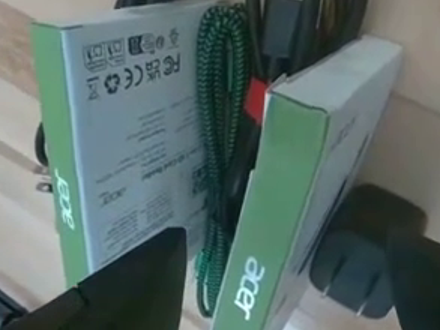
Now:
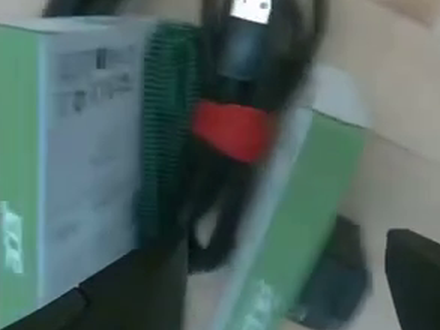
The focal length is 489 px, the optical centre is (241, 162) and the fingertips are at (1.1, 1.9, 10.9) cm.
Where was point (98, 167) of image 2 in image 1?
[146, 140]
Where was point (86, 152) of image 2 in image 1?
[129, 127]
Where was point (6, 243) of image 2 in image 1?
[61, 203]
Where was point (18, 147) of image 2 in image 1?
[60, 124]
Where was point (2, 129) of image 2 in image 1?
[48, 110]
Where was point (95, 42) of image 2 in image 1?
[127, 31]
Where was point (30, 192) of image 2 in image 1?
[71, 162]
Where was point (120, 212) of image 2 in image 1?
[178, 178]
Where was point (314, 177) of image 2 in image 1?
[283, 158]
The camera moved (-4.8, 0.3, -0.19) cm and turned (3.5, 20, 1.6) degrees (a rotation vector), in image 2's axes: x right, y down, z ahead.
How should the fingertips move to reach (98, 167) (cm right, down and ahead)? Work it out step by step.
Match in image 1: (146, 140)
Lens distortion: small
With the camera's turn undone = (146, 140) rotated by (-3.5, -20, -1.6) degrees = (-53, 175)
Disparity in x = -53 - 98 = -151 px
Pixels from centre = -53 - 241 = -294 px
Depth = (focal length × move right - pixels from centre × move ahead) / disparity = (489 × (-4.8) - (-294) × (-0.19)) / (-151) = (-2347.2 - 55.86) / (-151) = -2403.06 / (-151) = 15.9 cm
Right of the camera = (x - centre x) × depth / focal length = (98 - 241) × 15.9 / 489 = -4.6 cm
Down from the camera = (y - centre y) × depth / focal length = (167 - 162) × 15.9 / 489 = 0.2 cm
From the fingertips = (right, down, depth) - fingertips = (-4.6, 0.2, 15.9) - (1.1, 1.9, 10.9) = (-5.7, -1.7, 5.0) cm
If I closed now, would that point be between the fingertips? no
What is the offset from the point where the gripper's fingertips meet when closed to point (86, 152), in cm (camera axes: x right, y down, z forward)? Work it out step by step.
Match in image 1: (129, 127)
Lens distortion: small
With the camera's turn undone = (129, 127) rotated by (-3.5, -20, -1.6) degrees = (-75, 160)
Disparity in x = -75 - 86 = -161 px
Pixels from centre = -75 - 241 = -316 px
Depth = (focal length × move right - pixels from centre × move ahead) / disparity = (489 × (-4.8) - (-316) × (-0.19)) / (-161) = (-2347.2 - 60.04) / (-161) = -2407.24 / (-161) = 15.0 cm
Right of the camera = (x - centre x) × depth / focal length = (86 - 241) × 15.0 / 489 = -4.8 cm
Down from the camera = (y - centre y) × depth / focal length = (152 - 162) × 15.0 / 489 = -0.3 cm
From the fingertips = (right, down, depth) - fingertips = (-4.8, -0.3, 15.0) - (1.1, 1.9, 10.9) = (-5.9, -2.2, 4.1) cm
If I closed now, would that point be between the fingertips? no
